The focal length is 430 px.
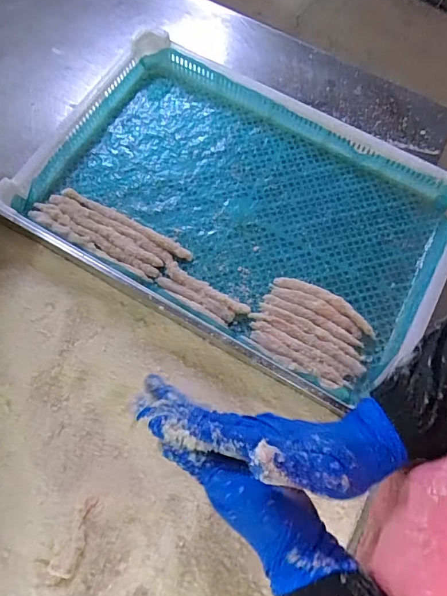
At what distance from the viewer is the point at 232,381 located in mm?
543

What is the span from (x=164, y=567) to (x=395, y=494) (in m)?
0.262

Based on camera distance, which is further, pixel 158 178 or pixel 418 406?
pixel 158 178

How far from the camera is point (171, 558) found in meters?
0.468

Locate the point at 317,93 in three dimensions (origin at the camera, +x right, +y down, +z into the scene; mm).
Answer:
(166, -363, 737)

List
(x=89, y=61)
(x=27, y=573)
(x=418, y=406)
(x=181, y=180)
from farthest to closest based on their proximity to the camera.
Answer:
(x=89, y=61) → (x=181, y=180) → (x=27, y=573) → (x=418, y=406)

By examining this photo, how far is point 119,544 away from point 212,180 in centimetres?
49.5

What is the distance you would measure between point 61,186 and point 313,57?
1.620 ft

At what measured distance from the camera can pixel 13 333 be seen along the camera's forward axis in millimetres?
563

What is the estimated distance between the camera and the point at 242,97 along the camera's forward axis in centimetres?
68.7

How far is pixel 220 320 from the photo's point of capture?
58.3 centimetres

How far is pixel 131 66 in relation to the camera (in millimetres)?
689

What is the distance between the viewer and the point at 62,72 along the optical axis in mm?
735

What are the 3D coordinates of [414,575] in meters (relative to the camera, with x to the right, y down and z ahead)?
(0.115, 0.166, 0.264)

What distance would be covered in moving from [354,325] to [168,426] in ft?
1.164

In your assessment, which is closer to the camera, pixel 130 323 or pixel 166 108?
pixel 130 323

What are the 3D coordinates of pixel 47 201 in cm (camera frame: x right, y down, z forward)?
(-26.4, -14.5, 63.6)

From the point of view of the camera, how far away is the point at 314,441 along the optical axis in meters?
0.311

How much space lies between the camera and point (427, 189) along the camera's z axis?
25.21 inches

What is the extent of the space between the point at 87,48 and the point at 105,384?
24.20 inches

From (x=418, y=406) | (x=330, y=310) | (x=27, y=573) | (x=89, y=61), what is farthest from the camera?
(x=89, y=61)

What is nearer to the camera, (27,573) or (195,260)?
(27,573)

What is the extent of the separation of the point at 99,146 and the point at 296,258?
363 millimetres
